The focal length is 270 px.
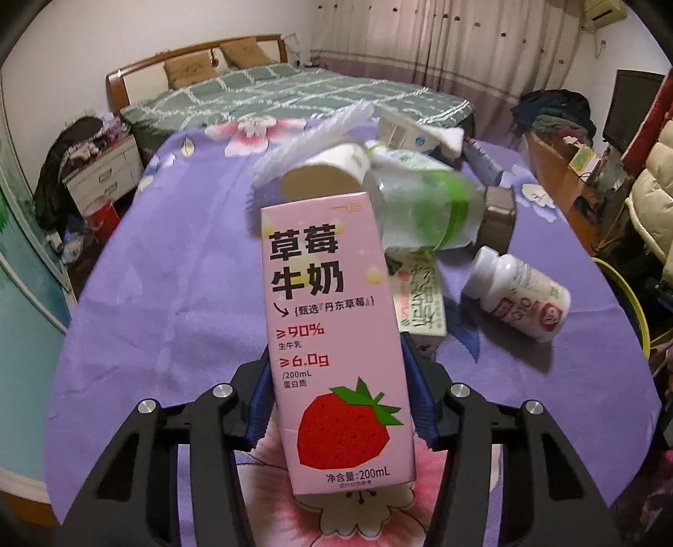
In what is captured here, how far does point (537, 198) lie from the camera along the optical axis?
0.314 metres

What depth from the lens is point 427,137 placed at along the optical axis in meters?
0.274

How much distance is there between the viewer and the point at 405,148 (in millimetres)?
283

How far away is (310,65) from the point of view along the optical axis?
256.6 cm

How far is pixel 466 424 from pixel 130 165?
6.745 feet

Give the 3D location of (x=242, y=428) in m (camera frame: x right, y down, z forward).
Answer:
(-0.027, 0.044, 0.062)

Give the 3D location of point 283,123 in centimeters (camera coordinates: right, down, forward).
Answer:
(-8.2, -23.3, 35.9)

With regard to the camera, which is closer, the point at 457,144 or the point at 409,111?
the point at 457,144

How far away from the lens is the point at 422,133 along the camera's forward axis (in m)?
0.269

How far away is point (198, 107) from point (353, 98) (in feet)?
2.981

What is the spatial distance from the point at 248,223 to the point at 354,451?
209 mm

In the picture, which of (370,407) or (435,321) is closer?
(370,407)

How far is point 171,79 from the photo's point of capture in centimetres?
134.0

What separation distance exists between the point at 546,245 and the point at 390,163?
214mm

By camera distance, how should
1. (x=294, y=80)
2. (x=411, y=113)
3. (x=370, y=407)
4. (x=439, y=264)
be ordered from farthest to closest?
(x=294, y=80) → (x=411, y=113) → (x=439, y=264) → (x=370, y=407)

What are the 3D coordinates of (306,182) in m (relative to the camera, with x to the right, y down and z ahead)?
(-0.025, -0.079, 0.219)

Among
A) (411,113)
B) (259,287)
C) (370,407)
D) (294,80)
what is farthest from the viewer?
(294,80)

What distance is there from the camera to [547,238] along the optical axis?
0.255 meters

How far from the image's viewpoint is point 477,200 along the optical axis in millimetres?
152

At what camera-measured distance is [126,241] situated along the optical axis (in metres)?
0.210

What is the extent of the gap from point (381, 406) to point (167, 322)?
0.525ft

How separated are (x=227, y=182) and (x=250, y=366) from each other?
0.839ft

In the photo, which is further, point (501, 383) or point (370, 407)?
point (501, 383)
